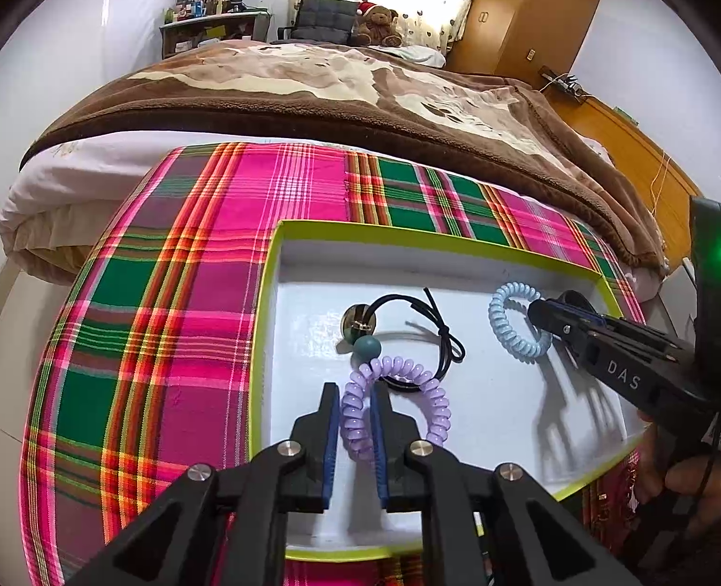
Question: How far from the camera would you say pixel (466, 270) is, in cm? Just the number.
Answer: 18.6

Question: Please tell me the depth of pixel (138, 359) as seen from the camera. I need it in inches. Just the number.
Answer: 4.4

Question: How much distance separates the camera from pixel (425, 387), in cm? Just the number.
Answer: 13.1

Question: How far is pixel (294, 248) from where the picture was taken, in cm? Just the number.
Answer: 15.6

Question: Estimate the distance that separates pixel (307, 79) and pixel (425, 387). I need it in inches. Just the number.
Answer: 29.9

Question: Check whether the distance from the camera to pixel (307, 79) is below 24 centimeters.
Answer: Nope.

